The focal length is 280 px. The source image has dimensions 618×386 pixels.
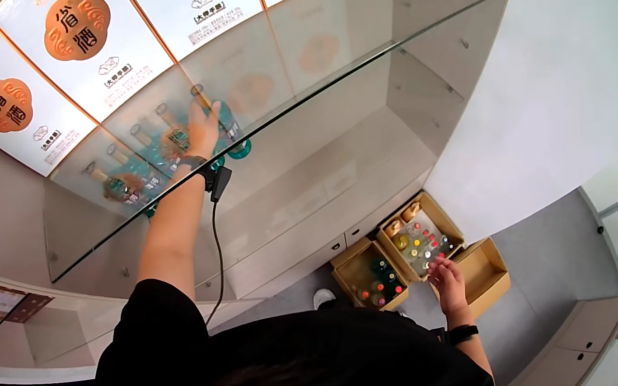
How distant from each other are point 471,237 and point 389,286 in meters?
0.550

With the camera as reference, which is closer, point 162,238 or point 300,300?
point 162,238

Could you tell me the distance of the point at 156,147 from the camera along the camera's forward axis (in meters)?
0.567

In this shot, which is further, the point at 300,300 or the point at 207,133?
the point at 300,300

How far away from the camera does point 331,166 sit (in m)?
1.172

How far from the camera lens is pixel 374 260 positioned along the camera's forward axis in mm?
1459

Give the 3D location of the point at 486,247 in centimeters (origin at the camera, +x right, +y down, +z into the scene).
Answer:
(107.0, 34.9, 140.7)

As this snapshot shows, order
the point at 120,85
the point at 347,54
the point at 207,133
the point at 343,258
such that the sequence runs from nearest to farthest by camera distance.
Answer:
1. the point at 120,85
2. the point at 207,133
3. the point at 347,54
4. the point at 343,258

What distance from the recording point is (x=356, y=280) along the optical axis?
1.539 metres

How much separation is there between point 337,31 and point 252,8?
22.5cm

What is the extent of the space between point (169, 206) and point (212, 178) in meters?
0.125

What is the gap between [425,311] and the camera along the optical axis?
141.8 cm

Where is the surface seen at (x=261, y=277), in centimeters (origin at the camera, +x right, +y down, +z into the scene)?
(-18.3, 34.2, 106.5)

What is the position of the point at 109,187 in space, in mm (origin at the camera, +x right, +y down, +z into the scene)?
(-479, -3, 548)

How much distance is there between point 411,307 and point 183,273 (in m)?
1.413

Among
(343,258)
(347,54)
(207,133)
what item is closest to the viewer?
(207,133)

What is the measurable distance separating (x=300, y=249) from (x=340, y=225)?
0.606ft

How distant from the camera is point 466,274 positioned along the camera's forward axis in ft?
4.766

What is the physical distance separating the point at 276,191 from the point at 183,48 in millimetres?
698

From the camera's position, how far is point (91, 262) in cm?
39.9

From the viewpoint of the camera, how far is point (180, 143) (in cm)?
51.6

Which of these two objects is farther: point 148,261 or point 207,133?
point 207,133

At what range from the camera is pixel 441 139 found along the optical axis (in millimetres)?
1002
